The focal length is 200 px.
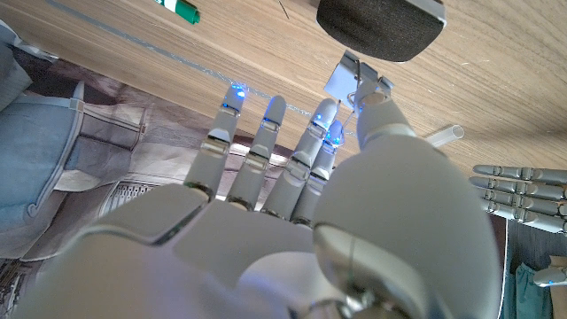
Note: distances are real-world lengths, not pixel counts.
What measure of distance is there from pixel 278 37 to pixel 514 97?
0.309 metres

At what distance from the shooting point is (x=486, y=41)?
0.197 m

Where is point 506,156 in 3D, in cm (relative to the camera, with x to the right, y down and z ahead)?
(40.6, -1.7, 36.4)

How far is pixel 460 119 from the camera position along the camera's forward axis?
30.9 cm

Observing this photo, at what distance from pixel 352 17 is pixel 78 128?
0.716m

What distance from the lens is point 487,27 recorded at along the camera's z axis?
18.7 centimetres

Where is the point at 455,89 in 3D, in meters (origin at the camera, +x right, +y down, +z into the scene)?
(0.224, -0.095, 0.261)

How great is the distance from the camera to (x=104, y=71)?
533 millimetres

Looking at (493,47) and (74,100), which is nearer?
(493,47)

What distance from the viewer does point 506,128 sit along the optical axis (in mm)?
301

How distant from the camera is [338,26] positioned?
7.65 inches

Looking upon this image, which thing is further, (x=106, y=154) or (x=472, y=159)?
(x=106, y=154)

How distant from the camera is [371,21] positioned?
18.1 cm

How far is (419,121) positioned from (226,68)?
0.358 metres

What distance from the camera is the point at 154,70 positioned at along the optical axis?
17.69 inches

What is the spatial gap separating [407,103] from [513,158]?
24.5 centimetres

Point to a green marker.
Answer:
[180,7]

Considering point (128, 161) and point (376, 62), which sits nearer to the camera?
point (376, 62)
